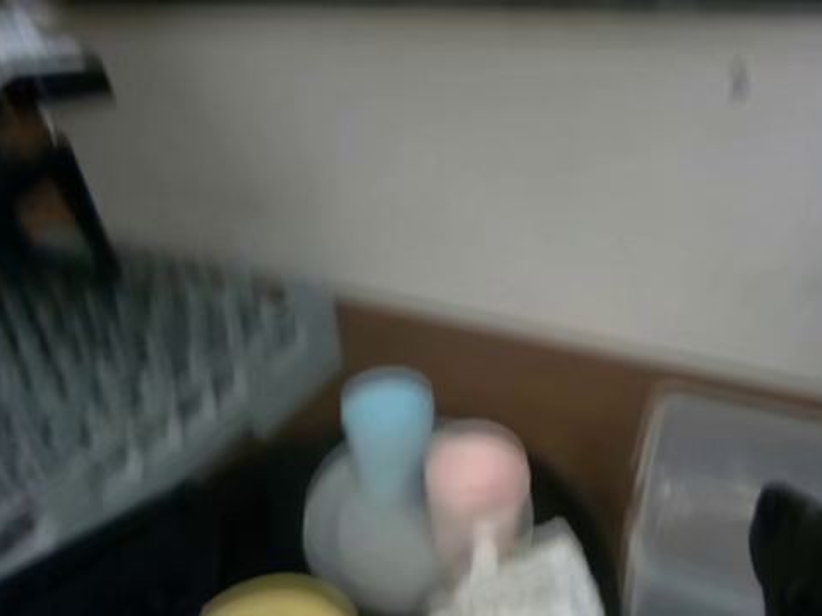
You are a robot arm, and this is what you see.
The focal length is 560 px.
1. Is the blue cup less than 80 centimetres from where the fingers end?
Yes
